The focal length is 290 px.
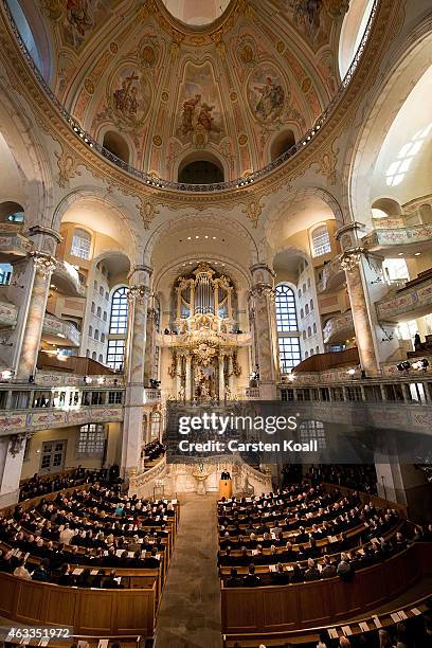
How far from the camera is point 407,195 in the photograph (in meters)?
16.9

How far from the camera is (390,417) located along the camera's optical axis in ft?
35.4

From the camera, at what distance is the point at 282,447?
1631 cm

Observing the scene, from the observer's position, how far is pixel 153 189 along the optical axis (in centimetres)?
2081

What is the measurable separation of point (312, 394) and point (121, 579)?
13832mm

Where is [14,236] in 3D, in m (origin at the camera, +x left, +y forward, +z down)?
(9.84, 13.94, -4.26)

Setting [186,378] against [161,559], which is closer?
[161,559]

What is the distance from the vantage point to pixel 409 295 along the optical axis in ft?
40.5

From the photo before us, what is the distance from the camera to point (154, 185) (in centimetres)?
2094

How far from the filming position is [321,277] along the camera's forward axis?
70.8 feet

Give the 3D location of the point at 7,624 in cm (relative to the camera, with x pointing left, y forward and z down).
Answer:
(423, 580, 610)

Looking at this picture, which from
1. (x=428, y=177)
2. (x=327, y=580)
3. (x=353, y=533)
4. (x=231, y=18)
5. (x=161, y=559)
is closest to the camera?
(x=327, y=580)

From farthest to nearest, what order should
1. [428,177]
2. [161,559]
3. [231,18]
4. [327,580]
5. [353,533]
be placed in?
[231,18] → [428,177] → [353,533] → [161,559] → [327,580]

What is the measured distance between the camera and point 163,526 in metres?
9.16

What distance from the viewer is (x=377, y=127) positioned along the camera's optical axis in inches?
568

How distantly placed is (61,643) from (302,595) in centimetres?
455

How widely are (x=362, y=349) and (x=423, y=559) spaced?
818 cm

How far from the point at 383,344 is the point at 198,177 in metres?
20.9

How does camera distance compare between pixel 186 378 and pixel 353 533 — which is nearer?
pixel 353 533

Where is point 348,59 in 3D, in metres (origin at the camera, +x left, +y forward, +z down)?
(-7.90, 16.97, -15.70)

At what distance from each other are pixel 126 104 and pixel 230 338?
20066mm

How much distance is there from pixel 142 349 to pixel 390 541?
1511 cm

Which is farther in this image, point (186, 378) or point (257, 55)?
point (186, 378)
